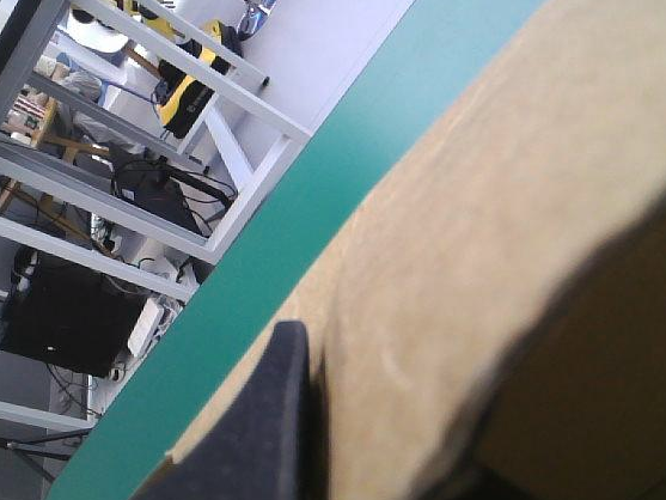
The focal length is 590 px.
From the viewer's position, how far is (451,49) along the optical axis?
0.446 m

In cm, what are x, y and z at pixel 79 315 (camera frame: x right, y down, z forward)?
(-109.2, 28.0, 255.4)

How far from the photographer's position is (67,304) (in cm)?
251.9

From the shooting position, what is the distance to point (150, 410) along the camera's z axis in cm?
56.6

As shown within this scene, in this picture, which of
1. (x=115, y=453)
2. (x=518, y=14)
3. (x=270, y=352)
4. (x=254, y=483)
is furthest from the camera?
(x=115, y=453)

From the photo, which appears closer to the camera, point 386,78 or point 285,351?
point 285,351

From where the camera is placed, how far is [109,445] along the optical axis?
59.9cm

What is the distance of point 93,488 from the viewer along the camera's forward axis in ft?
1.914

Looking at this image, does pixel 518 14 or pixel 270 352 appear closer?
pixel 270 352

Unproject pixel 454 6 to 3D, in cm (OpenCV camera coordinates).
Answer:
(9.7, -19.5, 46.6)

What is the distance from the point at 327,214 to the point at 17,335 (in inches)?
93.98

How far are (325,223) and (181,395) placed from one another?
0.206 metres

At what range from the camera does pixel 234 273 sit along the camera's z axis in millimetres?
555

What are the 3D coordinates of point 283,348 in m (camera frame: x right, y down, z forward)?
(-0.009, 0.017, 0.104)

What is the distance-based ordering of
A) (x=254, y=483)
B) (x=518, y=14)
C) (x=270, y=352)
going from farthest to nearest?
(x=518, y=14)
(x=270, y=352)
(x=254, y=483)

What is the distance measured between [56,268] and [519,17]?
2.456 meters

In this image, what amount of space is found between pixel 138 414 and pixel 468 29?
1.499 feet

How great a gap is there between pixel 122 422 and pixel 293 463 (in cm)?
58.4

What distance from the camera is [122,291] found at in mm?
2633

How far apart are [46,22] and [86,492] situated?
4.411ft

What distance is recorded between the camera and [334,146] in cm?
51.6

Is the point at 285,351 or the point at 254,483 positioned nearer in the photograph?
the point at 254,483

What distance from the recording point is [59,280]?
248.7 cm
